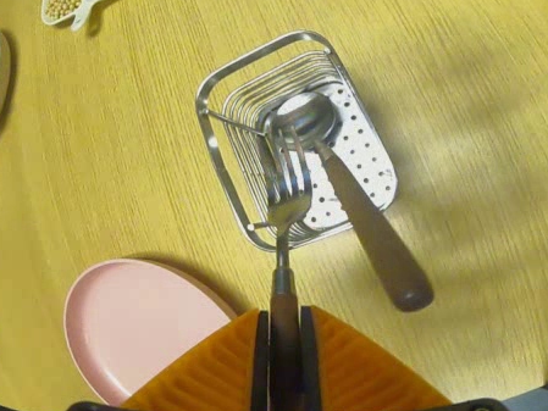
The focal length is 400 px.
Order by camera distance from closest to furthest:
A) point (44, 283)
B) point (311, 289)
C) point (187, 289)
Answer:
point (311, 289) < point (187, 289) < point (44, 283)

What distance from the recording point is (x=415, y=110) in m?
0.247

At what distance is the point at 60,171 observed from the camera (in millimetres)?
360

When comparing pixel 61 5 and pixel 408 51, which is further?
pixel 61 5

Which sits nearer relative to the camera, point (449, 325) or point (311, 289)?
point (449, 325)

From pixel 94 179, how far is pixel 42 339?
23.1 cm

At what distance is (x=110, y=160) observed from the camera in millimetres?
335

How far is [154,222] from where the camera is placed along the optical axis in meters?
0.316

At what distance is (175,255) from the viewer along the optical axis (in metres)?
0.310

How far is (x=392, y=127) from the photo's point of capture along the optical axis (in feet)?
0.828

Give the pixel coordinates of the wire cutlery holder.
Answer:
(227, 94)

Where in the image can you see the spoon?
(349,179)

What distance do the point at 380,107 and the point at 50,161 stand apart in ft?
1.062

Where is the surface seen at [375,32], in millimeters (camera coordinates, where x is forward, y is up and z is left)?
(255, 141, -73)

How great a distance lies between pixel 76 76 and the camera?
358 mm

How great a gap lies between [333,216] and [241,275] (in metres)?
0.088

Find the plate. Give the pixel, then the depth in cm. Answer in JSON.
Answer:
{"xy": [129, 326], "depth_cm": 32.0}

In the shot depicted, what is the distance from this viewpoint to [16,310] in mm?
393

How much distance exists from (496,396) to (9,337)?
52.6 cm

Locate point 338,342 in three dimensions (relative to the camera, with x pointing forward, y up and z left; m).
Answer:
(0.121, -0.051, -0.020)

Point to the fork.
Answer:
[286,240]
